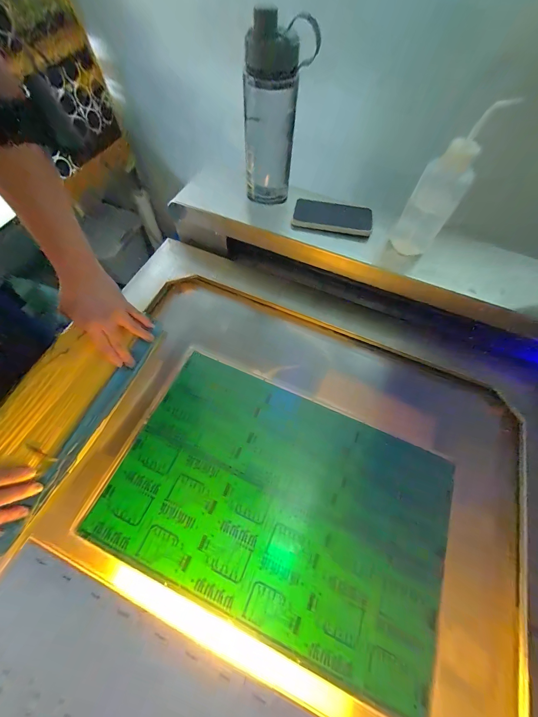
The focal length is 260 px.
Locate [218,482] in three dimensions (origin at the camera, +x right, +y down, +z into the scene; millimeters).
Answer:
(-80, 199, 423)

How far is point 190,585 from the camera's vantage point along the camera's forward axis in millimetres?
364

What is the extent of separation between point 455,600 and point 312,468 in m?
0.291

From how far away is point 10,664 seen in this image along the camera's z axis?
0.329 metres

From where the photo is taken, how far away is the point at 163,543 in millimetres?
384

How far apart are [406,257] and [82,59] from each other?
1.219 meters

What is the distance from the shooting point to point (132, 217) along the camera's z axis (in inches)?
52.82

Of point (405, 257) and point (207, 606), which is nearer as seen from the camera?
point (207, 606)

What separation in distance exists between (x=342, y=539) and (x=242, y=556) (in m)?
0.151

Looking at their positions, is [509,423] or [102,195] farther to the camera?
[102,195]

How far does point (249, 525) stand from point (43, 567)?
0.287m

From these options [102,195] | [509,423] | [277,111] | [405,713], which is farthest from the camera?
[102,195]

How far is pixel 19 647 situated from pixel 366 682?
44.0cm

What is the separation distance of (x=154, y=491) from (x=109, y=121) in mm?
1327

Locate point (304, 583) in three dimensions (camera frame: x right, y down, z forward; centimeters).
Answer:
(5.0, 31.6, 37.2)

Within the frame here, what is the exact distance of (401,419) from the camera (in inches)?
24.14

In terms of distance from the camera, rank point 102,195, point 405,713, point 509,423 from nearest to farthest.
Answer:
point 405,713
point 509,423
point 102,195

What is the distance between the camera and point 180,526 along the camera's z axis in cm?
39.5

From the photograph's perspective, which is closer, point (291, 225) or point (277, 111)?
point (277, 111)

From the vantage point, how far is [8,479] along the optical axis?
0.356 metres

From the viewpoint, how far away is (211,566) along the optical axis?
1.229ft

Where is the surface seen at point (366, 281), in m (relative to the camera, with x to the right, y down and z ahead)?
(0.189, -0.149, 0.514)

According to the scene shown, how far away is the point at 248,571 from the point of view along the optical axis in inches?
14.71
